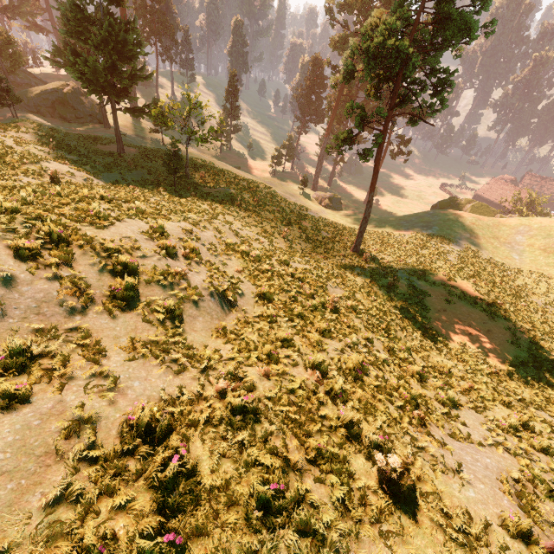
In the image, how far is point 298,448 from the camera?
4957 mm

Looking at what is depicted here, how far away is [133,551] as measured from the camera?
289 centimetres

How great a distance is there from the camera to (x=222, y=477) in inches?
158

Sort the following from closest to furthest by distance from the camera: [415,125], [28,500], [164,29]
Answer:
[28,500]
[415,125]
[164,29]

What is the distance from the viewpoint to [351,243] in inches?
1126

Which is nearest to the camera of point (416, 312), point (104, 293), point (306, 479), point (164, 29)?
point (306, 479)

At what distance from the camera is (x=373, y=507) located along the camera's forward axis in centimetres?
441

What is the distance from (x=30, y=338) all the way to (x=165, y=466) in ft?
10.0

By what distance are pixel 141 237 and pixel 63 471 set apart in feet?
23.7

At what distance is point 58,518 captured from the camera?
3.15 metres

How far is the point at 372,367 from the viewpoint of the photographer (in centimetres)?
895

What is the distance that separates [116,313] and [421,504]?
7.07 metres

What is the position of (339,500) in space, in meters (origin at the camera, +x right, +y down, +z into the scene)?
(1.00, 3.58, 4.43)

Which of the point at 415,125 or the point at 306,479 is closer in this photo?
the point at 306,479

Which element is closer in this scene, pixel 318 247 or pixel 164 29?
pixel 318 247

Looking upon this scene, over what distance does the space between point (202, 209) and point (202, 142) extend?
8.30 m

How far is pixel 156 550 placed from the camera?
9.76 feet

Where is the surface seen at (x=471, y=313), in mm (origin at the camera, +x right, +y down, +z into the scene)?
(12869, 2436, 18344)

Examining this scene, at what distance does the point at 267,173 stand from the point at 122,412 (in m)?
65.9

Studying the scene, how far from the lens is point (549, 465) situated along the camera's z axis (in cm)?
769

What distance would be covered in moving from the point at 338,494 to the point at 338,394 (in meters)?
2.44

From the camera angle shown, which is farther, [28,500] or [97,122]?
[97,122]

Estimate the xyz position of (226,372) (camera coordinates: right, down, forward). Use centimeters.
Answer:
(-111, 209, 605)
